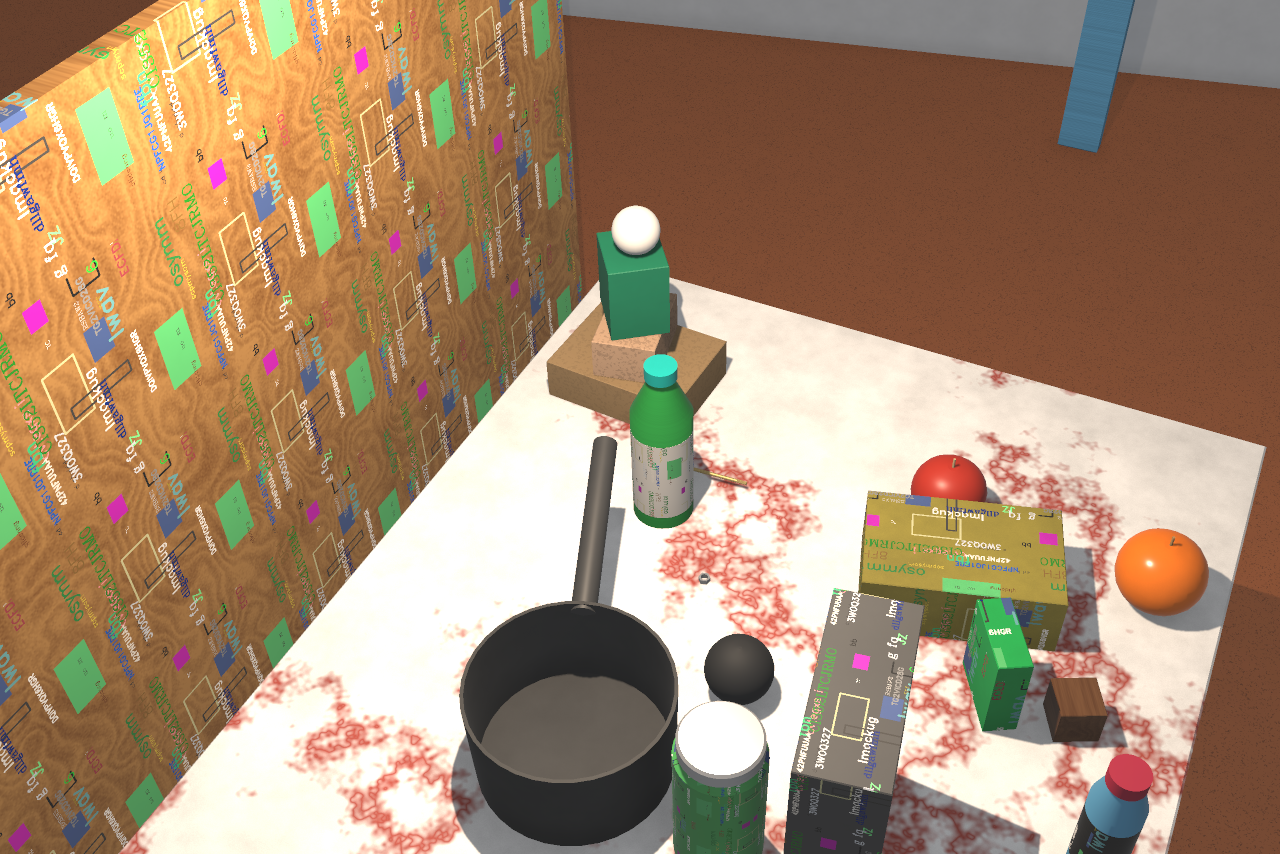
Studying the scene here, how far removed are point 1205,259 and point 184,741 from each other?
2.412m

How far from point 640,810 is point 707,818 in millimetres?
108

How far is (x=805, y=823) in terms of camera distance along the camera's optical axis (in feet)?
2.943

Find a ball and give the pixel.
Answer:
[635, 230]

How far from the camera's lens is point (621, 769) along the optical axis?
39.45 inches

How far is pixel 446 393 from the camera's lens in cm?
144.3

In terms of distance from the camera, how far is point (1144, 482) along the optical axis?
1326mm

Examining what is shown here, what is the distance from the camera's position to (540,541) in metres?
1.292

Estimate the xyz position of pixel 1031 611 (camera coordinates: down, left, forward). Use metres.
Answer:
(0.156, -0.331, 1.152)

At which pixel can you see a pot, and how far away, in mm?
(573, 704), 1153 mm

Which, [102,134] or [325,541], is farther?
[325,541]

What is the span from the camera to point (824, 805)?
2.874ft

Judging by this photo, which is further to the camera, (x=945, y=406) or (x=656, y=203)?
(x=656, y=203)

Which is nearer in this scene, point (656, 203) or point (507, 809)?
point (507, 809)

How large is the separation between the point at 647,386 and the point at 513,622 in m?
0.244

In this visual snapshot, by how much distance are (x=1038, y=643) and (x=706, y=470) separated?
1.178ft

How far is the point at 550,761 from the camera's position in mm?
1113

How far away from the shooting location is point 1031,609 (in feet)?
3.774

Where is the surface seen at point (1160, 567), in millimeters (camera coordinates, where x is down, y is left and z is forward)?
(120, -445, 1164)
